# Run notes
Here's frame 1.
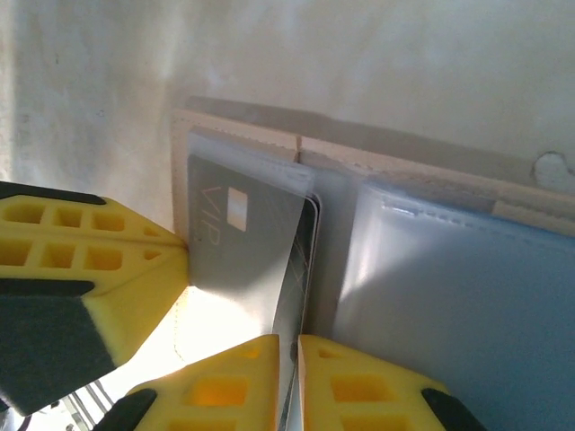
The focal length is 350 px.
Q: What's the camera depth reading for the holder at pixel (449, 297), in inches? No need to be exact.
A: approximately 3 inches
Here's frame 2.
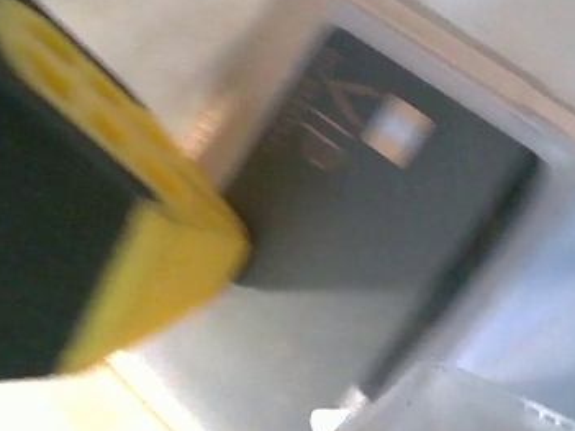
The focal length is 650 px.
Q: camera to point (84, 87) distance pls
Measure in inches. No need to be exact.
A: approximately 5 inches
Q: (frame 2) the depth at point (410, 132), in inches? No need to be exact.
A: approximately 5 inches
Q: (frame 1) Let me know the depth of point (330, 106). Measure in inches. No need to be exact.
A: approximately 3 inches
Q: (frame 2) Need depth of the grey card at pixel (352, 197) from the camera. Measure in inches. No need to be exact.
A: approximately 5 inches
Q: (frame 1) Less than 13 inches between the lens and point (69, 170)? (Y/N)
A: Y
